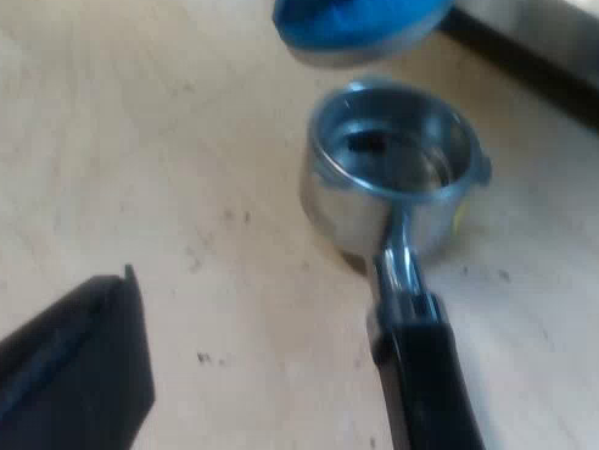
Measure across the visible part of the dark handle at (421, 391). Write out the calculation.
Real size ≈ 2.3 cm
Edges: (386, 400), (463, 382)
Size in the image = √((463 − 386)² + (400 − 382)²) = 79 px
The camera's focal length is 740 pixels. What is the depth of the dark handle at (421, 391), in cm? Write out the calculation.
Distance from the camera = focal length × real size ÷ size in the image = 740 × 2.3 ÷ 79 = 21.5 cm
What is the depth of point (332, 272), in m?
0.265
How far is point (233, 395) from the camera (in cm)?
23.6
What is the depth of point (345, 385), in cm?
23.8
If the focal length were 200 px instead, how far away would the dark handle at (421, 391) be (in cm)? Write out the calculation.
Distance from the camera = focal length × real size ÷ size in the image = 200 × 2.3 ÷ 79 = 5.8 cm
